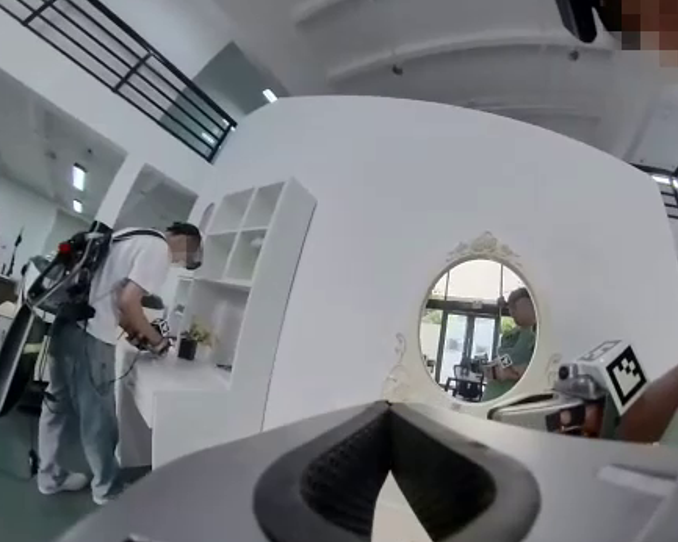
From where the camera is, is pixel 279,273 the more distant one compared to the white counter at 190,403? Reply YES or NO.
YES
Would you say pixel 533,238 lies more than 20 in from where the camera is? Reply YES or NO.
YES
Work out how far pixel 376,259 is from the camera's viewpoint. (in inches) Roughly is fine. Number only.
44
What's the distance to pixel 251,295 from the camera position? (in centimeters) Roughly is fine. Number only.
116
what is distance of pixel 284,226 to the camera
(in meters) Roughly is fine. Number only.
1.32
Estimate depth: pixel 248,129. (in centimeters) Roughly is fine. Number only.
284
